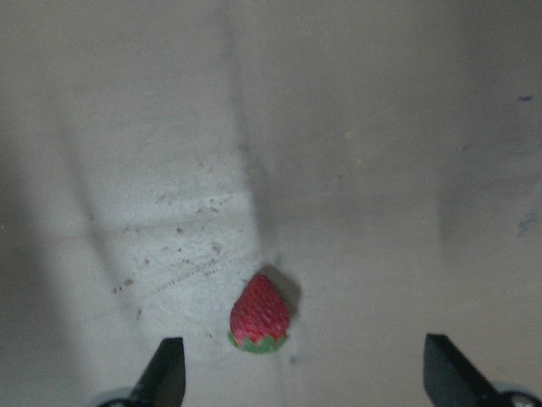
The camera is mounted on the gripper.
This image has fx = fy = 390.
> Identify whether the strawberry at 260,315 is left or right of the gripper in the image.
Left, that's it.
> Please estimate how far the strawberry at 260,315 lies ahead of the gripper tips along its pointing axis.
Approximately 1.3 in.
